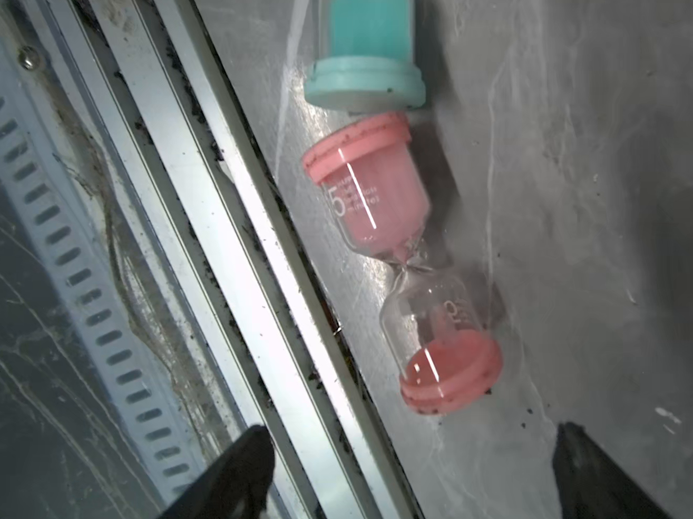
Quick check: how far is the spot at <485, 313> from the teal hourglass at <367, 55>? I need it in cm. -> ~10.9 cm
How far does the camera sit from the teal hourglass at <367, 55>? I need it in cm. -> ~11.0 cm
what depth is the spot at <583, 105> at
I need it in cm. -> ~12.5 cm
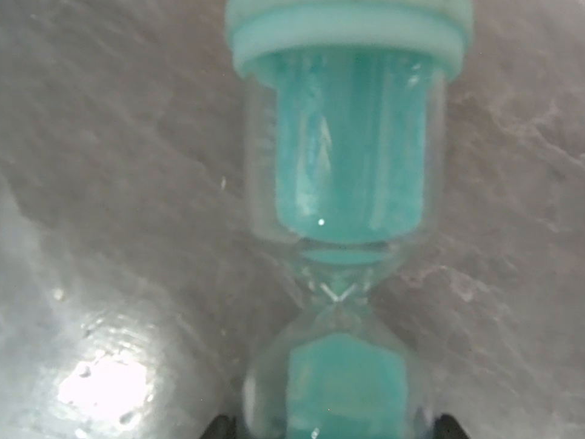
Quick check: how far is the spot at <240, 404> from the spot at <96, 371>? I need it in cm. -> ~3.3 cm
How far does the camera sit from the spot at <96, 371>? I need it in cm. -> ~9.8 cm
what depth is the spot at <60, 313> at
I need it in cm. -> ~9.6 cm
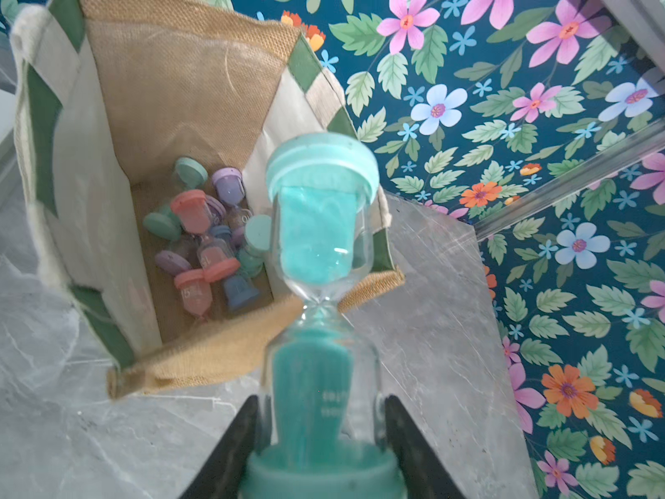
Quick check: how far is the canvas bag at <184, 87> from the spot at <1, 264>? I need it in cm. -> ~25.4 cm
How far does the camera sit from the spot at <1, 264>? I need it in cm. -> ~28.0 cm
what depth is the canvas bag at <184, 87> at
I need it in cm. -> ~27.8 cm
